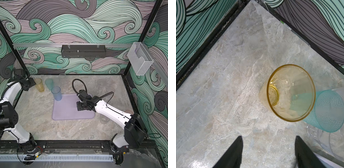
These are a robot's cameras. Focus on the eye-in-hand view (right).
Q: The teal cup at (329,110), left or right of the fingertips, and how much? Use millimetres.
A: 125 millimetres right
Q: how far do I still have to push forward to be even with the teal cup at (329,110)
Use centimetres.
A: 8.7 centimetres
